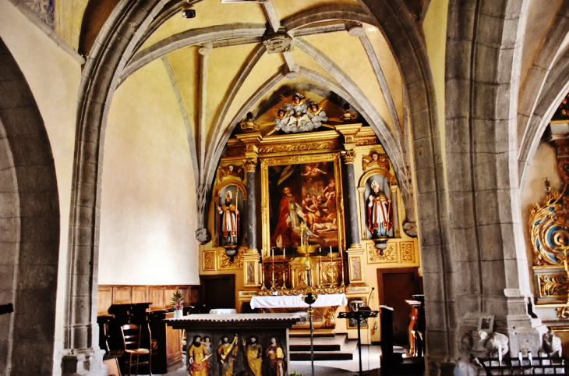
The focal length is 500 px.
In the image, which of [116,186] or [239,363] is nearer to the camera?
[239,363]

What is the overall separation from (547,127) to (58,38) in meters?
8.98

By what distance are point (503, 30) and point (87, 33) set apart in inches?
210

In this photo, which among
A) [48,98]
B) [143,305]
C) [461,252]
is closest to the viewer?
[461,252]

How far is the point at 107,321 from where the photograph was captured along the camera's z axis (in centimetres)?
775

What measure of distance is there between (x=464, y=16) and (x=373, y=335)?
8519mm

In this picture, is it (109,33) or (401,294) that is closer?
(109,33)

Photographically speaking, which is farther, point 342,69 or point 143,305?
point 342,69

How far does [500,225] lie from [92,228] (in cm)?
505

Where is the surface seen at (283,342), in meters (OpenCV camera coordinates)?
(-0.01, 1.91, 6.25)

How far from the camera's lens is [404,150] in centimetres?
1161

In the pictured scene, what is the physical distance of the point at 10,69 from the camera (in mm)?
5734

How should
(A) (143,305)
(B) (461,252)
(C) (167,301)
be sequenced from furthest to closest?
(C) (167,301) > (A) (143,305) > (B) (461,252)

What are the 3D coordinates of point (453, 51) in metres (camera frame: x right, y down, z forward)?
(1.67, -1.35, 4.98)

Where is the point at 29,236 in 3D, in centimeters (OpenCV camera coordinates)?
(-324, 62, 638)

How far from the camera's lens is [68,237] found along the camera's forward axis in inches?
257

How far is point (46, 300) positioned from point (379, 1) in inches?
217

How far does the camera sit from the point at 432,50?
566 cm

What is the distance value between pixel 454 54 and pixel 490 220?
1.66 metres

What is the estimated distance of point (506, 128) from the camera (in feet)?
16.5

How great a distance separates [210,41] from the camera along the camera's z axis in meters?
10.1

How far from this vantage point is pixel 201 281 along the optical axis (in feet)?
41.8

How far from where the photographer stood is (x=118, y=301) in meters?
8.50
